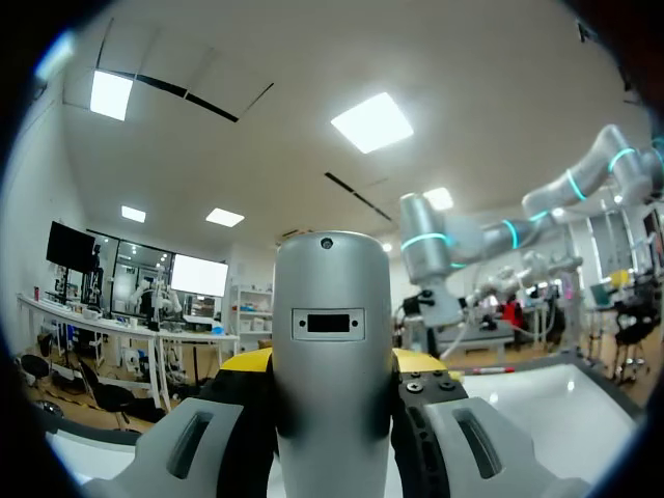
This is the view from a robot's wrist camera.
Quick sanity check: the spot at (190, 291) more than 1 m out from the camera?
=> Yes
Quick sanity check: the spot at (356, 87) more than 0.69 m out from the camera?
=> Yes
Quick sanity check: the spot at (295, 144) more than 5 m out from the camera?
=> No
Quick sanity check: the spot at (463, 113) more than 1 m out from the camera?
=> Yes
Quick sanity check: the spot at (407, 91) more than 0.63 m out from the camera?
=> Yes
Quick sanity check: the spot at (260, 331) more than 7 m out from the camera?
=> No
